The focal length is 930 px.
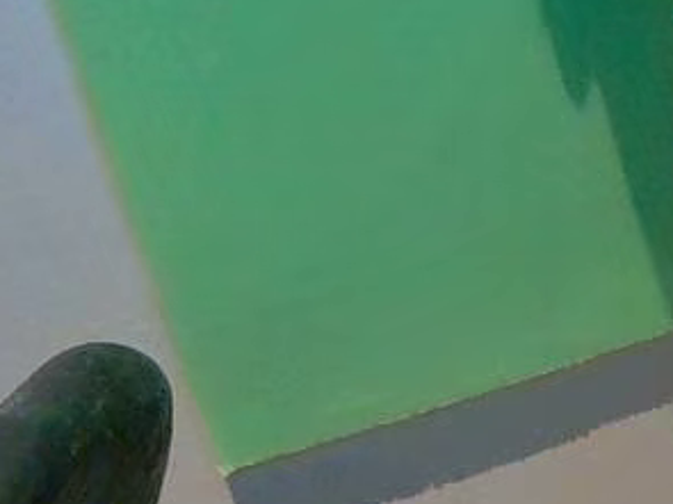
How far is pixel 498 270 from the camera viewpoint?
1.287ft

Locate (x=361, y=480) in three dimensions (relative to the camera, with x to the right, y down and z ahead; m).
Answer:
(0.012, 0.104, 0.416)

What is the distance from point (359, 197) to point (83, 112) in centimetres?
10.7

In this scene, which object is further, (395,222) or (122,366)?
(395,222)

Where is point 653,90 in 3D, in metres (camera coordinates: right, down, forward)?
(0.126, -0.064, 0.368)

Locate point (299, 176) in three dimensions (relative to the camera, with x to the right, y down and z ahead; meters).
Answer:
(-0.014, -0.029, 0.364)

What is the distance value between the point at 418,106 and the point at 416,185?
0.106ft

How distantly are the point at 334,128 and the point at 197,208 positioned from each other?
61 mm

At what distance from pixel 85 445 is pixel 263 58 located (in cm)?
28.0

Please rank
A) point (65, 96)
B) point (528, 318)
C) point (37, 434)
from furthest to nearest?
point (528, 318) → point (65, 96) → point (37, 434)

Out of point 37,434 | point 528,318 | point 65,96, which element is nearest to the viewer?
point 37,434

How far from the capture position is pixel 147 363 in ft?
0.334

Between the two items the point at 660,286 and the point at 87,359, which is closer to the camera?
the point at 87,359

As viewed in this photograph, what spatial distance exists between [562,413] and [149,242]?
200mm

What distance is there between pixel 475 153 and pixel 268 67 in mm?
89

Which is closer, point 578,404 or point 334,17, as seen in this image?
point 334,17

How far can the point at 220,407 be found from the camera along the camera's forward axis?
1.291 ft

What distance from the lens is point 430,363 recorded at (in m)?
0.401

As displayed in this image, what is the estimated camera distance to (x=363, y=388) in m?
0.401

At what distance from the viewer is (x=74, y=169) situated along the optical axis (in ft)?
1.152

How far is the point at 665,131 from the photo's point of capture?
375 mm

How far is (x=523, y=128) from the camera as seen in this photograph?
1.213 ft

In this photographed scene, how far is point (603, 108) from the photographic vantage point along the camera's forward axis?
36.9 cm
